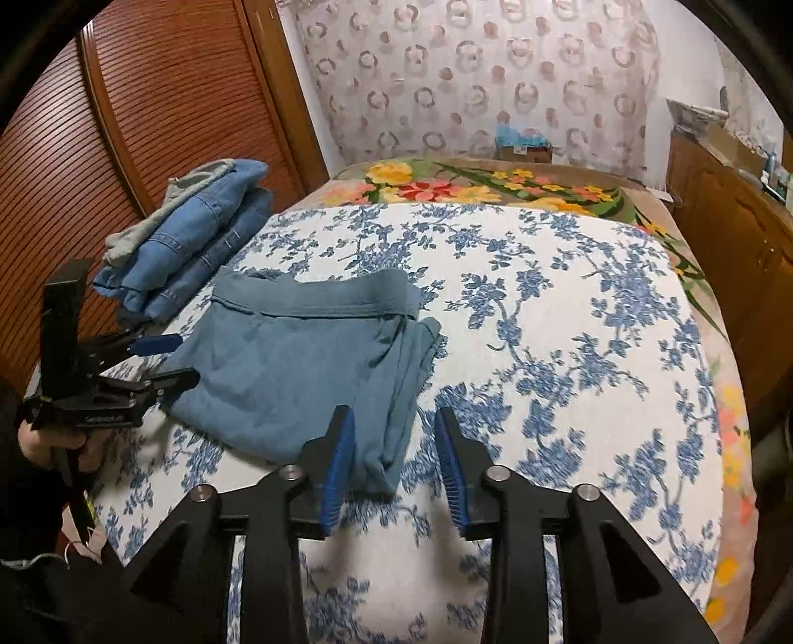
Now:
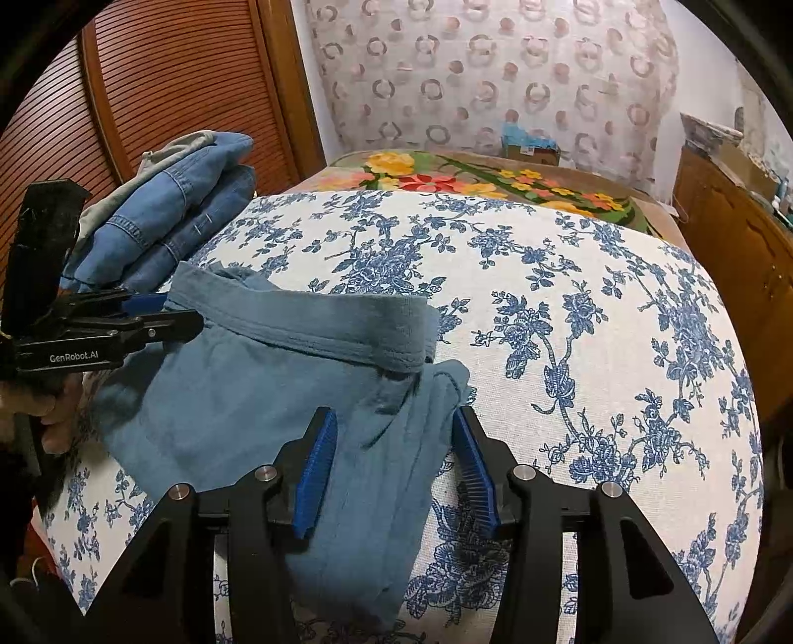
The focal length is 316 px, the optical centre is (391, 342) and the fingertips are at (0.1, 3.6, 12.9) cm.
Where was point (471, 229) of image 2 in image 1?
[448, 230]
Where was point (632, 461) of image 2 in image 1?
[569, 382]
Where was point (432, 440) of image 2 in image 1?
[415, 366]
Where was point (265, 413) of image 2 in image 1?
[301, 358]
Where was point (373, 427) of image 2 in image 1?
[377, 353]
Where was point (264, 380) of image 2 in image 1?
[298, 340]
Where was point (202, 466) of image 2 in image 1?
[254, 401]
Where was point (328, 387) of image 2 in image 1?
[345, 335]
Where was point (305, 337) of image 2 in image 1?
[328, 311]
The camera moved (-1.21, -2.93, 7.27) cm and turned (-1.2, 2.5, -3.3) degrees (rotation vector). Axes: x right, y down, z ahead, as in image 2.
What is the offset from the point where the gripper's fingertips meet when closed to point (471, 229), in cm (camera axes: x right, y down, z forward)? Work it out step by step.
In image 1: (448, 230)
Lens distortion: small
With the camera's turn undone = (448, 230) rotated by (1.2, -2.5, 3.3) degrees = (441, 226)
Parallax in x = 441 - 471 = -30 px
Pixels from centre = 441 - 391 = 50 px
Depth = (focal length * move right - pixels from centre * move ahead) / parallax = (316 * (-1.21) - 50 * 7.27) / (-30) = (-382.36 - 363.5) / (-30) = -745.86 / (-30) = 24.9 cm
Right of the camera ~ 6.7 cm
Down from the camera ~ -9.6 cm
From the fingertips = (right, down, depth) - fingertips = (6.7, -9.6, 24.9) - (0.1, 3.6, 12.9) = (6.6, -13.2, 12.0) cm
Between the fingers? no
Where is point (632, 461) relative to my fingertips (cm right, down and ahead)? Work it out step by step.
In image 1: (569, 382)
Lens distortion: too large to triangulate
Estimated depth ~ 11.0 cm
Right of the camera ~ 11.6 cm
Down from the camera ~ 5.7 cm
From the fingertips = (right, down, depth) - fingertips = (11.6, 5.7, 11.0) - (0.1, 3.6, 12.9) = (11.5, 2.1, -1.9) cm
Between the fingers? no
